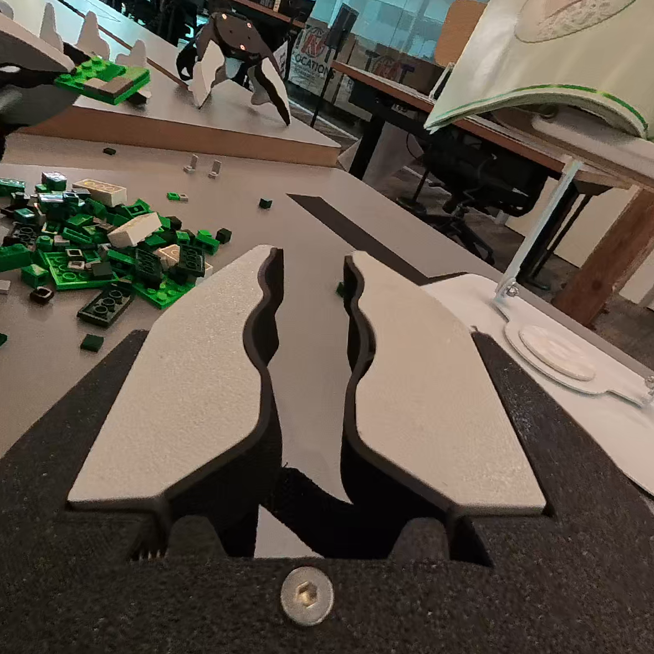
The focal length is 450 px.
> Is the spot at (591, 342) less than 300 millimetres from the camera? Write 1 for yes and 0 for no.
0
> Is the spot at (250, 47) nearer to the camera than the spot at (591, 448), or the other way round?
The spot at (591, 448).
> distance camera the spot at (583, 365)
368 millimetres.
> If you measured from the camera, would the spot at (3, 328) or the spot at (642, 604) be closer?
The spot at (642, 604).
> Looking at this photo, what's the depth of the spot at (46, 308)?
217 millimetres.
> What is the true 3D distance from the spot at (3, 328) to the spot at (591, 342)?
474 millimetres.
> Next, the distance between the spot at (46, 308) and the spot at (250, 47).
507 millimetres.
